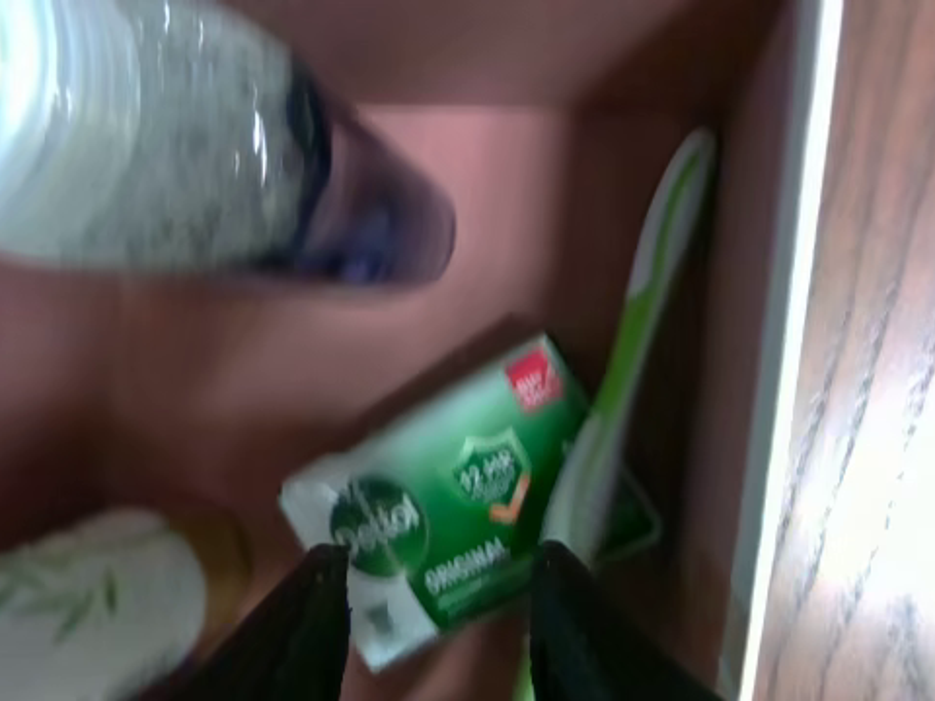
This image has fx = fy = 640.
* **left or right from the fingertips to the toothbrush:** Right.
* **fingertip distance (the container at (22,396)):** 159 millimetres.
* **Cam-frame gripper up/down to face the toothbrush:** Up.
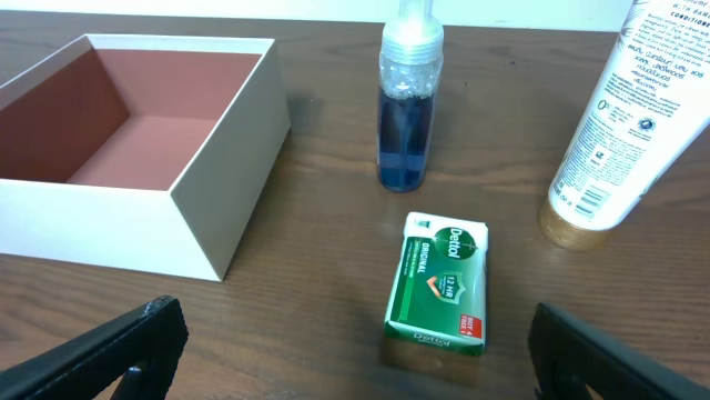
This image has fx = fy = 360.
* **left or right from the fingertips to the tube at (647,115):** Right.
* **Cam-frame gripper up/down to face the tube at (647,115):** Up.
